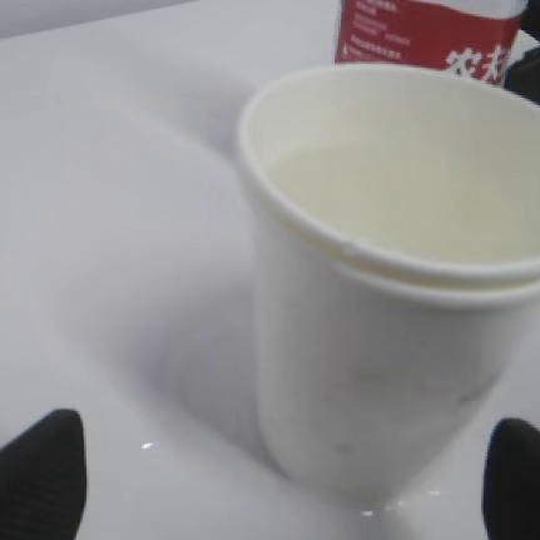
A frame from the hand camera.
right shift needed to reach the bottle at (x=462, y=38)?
yes

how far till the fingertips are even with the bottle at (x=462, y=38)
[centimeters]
That'd be 7.4 cm.

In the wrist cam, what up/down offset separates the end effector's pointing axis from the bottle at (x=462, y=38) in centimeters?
Looks like 7.4 cm up.

